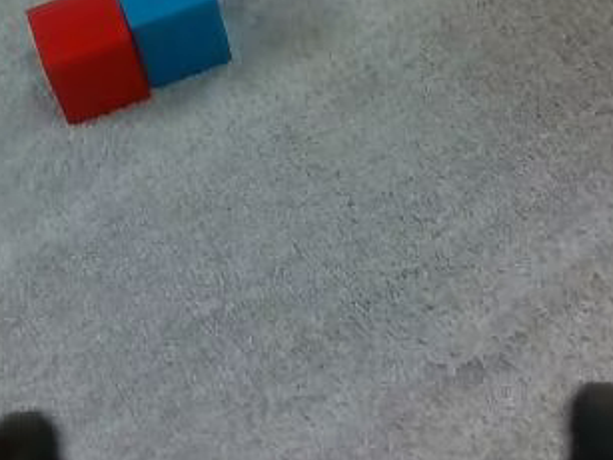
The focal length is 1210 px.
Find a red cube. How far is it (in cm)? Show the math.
Position in the image: (82, 41)
Endpoints: (44, 69), (130, 37)
Span in pixels = sqrt((130 - 44)**2 + (69 - 37)**2) = 92 px
Actual span ~ 3.8 cm
Depth = focal length * actual span / span in pixels = 1210 * 3.8 / 92 = 50.0 cm
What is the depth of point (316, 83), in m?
0.531
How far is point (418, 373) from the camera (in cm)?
43.9
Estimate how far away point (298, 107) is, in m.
0.524
